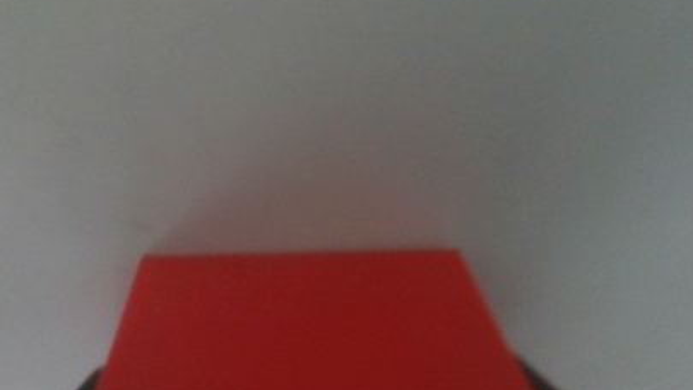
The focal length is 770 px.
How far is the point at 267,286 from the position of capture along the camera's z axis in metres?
0.102

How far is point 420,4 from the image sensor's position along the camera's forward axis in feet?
0.324

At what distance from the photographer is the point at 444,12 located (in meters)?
0.100

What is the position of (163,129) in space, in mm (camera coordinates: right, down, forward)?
(-24, -9, 100)

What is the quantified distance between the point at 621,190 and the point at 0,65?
85 mm

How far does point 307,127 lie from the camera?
0.102 meters

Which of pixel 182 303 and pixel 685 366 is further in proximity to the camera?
pixel 685 366

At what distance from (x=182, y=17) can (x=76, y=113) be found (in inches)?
0.72

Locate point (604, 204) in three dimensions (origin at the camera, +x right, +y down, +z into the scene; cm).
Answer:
(3.7, 0.1, 11.3)

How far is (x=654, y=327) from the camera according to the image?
0.400 feet

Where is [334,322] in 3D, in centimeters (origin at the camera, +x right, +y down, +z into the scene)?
(-0.1, 1.6, 9.5)

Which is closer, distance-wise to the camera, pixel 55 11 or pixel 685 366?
pixel 55 11

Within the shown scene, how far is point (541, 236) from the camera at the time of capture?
113mm

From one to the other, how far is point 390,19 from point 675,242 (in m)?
0.054

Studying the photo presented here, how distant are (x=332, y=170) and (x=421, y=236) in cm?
1.7

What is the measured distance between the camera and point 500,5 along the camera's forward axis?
0.329ft

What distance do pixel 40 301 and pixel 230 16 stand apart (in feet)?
0.157

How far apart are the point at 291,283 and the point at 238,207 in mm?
13

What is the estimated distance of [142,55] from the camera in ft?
0.315

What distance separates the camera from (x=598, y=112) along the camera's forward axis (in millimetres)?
108
